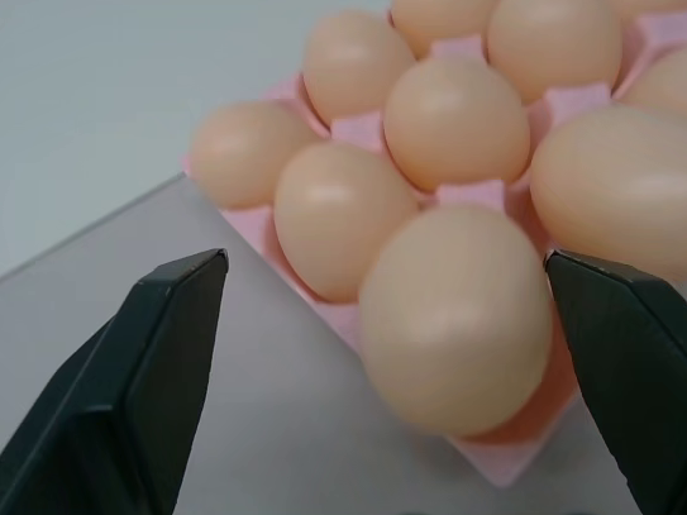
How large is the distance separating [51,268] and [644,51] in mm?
219

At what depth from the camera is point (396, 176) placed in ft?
0.460

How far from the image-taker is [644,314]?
7.2 cm

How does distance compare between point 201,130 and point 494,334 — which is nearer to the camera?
point 494,334

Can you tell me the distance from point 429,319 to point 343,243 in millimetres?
40

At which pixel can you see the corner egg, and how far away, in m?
(458, 318), 0.093 m

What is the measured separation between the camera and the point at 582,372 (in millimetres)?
87

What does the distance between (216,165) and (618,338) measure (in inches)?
4.57

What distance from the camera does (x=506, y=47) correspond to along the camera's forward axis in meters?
0.152

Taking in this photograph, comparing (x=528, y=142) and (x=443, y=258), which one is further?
(x=528, y=142)

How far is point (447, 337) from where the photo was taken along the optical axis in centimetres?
9.2

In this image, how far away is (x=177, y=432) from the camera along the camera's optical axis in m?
0.075

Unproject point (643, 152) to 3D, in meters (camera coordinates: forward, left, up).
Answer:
(0.105, -0.064, 0.022)

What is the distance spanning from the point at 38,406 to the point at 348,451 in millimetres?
84

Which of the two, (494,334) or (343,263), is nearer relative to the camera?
(494,334)

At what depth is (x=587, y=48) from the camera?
0.145 m

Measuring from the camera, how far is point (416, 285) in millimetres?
98

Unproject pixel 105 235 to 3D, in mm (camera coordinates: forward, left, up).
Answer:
(194, 94, 8)
